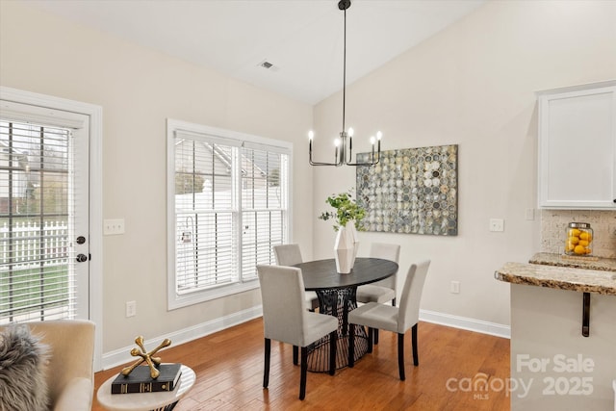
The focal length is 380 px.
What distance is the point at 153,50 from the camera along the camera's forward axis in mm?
3273

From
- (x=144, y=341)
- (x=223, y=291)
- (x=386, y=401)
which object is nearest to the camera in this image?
(x=386, y=401)

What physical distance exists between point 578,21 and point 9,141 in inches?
183

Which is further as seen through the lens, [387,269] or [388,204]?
[388,204]

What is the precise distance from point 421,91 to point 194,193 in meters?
2.70

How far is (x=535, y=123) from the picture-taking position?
3549mm

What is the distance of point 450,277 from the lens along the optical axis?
407 cm

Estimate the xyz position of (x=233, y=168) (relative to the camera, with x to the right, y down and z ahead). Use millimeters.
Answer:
(-806, -395, 4051)

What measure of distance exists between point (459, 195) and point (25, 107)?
12.6 feet

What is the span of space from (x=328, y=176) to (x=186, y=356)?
2.77 meters

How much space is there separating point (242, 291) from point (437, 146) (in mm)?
2665

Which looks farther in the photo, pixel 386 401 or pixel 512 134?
pixel 512 134

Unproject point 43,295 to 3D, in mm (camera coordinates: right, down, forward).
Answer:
(-1865, 639, 2648)

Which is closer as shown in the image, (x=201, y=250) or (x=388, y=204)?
(x=201, y=250)

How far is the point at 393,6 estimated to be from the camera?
136 inches

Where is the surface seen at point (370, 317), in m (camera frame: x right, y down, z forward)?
(0.48, 0.87, 2.93)

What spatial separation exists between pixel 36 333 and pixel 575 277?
2349 mm

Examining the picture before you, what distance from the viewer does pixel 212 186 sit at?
3.83 meters

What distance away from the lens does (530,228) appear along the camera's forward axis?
359 centimetres

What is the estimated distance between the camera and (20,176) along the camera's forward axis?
99.9 inches

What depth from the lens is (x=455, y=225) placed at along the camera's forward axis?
3988 millimetres

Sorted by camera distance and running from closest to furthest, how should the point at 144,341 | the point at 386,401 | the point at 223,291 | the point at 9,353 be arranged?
1. the point at 9,353
2. the point at 386,401
3. the point at 144,341
4. the point at 223,291

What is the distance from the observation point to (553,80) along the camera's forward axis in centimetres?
348
